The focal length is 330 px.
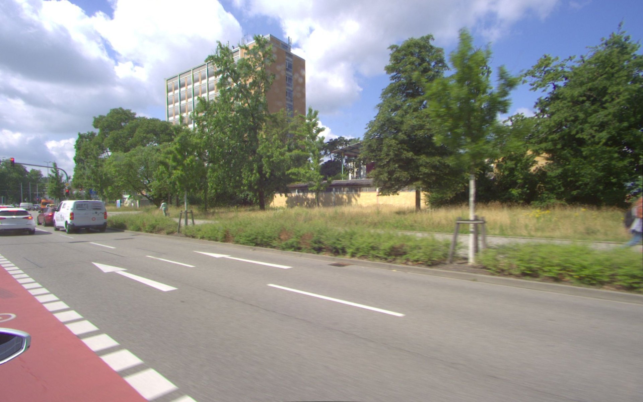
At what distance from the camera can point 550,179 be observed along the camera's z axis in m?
21.5

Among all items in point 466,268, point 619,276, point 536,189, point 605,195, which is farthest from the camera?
point 536,189

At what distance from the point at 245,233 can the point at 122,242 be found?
583 centimetres

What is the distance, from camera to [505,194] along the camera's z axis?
24025 millimetres

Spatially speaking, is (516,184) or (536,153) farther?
(516,184)

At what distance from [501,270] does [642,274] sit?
6.96 ft

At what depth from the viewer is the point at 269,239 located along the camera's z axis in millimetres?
11637

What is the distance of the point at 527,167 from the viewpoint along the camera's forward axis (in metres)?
22.2

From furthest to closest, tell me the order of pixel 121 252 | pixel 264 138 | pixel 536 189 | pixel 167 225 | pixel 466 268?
pixel 264 138 → pixel 536 189 → pixel 167 225 → pixel 121 252 → pixel 466 268

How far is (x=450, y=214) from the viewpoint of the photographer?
1706cm

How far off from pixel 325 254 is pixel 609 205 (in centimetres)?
1890

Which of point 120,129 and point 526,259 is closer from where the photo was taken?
point 526,259

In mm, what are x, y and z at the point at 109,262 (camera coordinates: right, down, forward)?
(-5972, 1483, 9234)

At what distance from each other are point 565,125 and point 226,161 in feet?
80.7

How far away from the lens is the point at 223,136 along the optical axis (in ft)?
94.8

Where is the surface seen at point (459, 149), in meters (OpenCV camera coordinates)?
(3.62, -1.46, 8.63)

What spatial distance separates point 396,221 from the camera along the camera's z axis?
1592 centimetres

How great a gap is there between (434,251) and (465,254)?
1248 mm

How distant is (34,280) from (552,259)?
35.0 feet

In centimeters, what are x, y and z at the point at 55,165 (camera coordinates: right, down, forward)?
(-3362, -502, 4152)

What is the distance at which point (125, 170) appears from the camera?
40009 mm

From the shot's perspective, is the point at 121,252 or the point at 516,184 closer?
the point at 121,252

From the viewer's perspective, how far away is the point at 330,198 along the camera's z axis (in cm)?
3660
